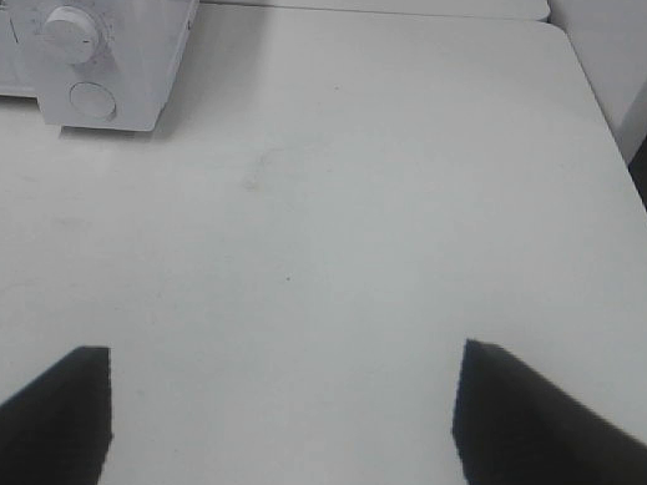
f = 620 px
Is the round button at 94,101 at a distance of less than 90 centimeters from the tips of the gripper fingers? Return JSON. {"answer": true}
